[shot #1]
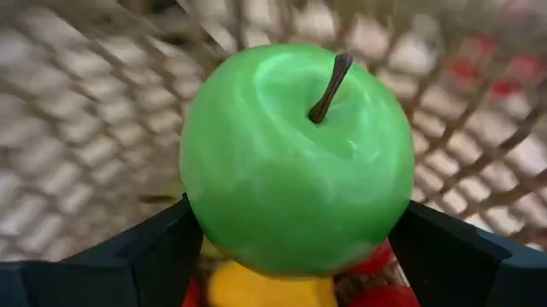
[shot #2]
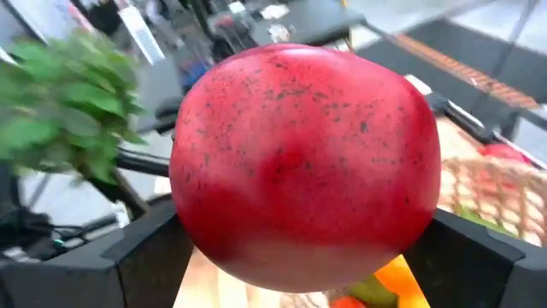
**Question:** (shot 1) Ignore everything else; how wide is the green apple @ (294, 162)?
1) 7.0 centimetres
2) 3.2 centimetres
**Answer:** 1

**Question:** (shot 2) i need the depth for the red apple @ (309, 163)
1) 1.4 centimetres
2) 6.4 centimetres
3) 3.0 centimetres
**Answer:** 2

